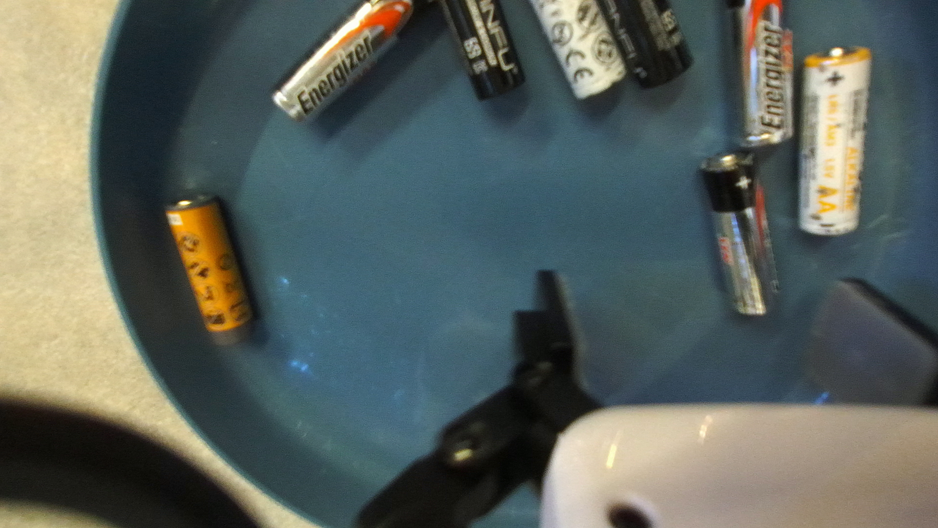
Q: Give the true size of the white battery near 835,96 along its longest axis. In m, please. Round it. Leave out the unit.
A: 0.05
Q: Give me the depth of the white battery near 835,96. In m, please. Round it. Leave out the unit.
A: 0.13
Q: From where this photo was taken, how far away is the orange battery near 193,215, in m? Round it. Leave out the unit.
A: 0.15
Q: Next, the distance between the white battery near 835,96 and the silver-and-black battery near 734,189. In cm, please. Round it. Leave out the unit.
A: 3
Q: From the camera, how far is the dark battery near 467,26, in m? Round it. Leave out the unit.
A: 0.13
